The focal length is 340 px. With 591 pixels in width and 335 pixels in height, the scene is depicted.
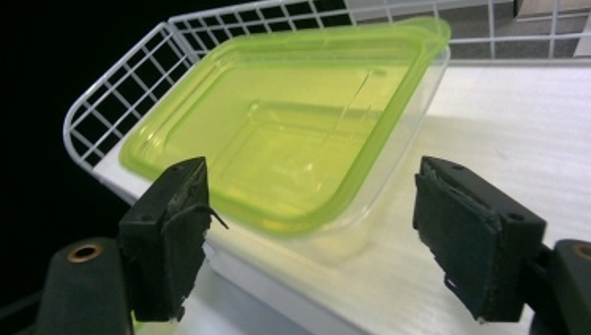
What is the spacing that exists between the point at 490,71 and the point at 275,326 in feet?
1.00

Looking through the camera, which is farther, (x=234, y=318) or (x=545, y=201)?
(x=234, y=318)

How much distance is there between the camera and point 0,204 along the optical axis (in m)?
0.94

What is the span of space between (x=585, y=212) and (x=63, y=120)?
1195mm

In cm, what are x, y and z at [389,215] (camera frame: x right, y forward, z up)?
(4.1, 15.3, -2.1)

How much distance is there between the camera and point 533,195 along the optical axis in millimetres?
134

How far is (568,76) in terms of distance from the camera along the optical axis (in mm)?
160

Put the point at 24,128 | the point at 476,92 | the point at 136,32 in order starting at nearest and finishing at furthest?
the point at 476,92
the point at 24,128
the point at 136,32

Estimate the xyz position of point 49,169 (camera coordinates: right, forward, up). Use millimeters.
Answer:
(-742, 1005, -7)

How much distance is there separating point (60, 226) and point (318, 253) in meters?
1.20

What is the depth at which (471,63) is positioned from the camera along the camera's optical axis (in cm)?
19.0

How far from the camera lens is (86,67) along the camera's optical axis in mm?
1007

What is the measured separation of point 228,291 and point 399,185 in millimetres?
312

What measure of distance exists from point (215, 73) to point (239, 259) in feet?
0.42

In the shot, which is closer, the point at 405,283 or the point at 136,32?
the point at 405,283

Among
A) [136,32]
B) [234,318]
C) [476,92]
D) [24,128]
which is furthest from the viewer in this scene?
[136,32]

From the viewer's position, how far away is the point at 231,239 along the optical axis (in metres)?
0.18

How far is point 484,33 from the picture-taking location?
56.04 inches

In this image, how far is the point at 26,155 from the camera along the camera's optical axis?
953 mm

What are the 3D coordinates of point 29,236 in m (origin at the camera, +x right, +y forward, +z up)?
(-0.805, 1.008, -0.208)

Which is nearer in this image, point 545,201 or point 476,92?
point 545,201

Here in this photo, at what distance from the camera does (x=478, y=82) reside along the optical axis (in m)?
0.18

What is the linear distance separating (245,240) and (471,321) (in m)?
0.10
